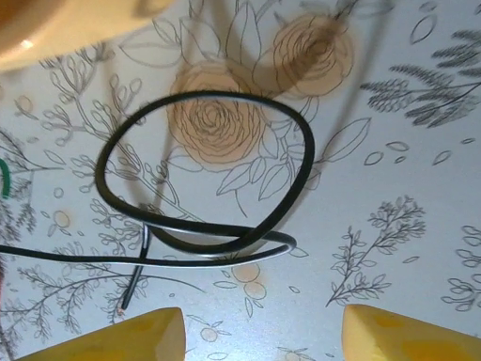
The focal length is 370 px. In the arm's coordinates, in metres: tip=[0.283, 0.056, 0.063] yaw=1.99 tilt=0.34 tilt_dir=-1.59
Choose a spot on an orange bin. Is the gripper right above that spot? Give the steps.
Orange bin: pixel (60, 7)
Where the gripper would land: (303, 237)
Gap right in the image: about -0.035 m
Gap up in the image: about 0.074 m
Image right, in the arm's axes = (cos(yaw), sin(yaw)) = (cos(1.99), sin(1.99)) = (-0.407, 0.913)
Image up, in the arm's axes = (-sin(yaw), cos(yaw)) = (-0.913, -0.407)
Move = gap right * image right + gap up * image up = -0.035 * (-0.407, 0.913) + 0.074 * (-0.913, -0.407) = (-0.053, -0.062) m
New position = tip + move = (0.283, 0.056) + (-0.053, -0.062) = (0.230, -0.006) m
Distance to move = sqrt((-0.053)^2 + (-0.062)^2) = 0.082 m
Lined up (within 0.02 m)? 0.082 >= 0.02, so no
